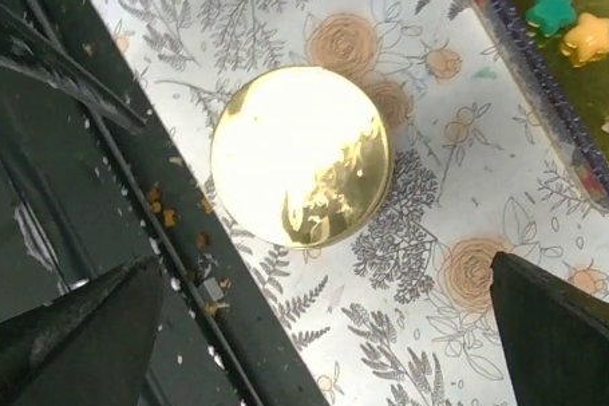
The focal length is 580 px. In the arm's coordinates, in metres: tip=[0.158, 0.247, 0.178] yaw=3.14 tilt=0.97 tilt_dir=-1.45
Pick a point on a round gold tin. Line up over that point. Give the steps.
Round gold tin: at (300, 140)
Going straight down, the gripper lands at: (385, 256)
Gap right in the image ≈ -0.031 m
Gap up in the image ≈ 0.053 m
Image right, in the arm's axes = (cos(yaw), sin(yaw)) = (cos(3.14), sin(3.14)) = (-1.000, 0.002)
Image up, in the arm's axes = (-sin(yaw), cos(yaw)) = (-0.002, -1.000)
Move = gap right * image right + gap up * image up = -0.031 * (-1.000, 0.002) + 0.053 * (-0.002, -1.000) = (0.031, -0.053) m
Goal = tip + move = (0.158, 0.247) + (0.031, -0.053) = (0.189, 0.194) m
Length of the move = sqrt(0.031^2 + (-0.053)^2) = 0.061 m
Lined up to begin with (within 0.02 m)? 0.061 >= 0.02, so no
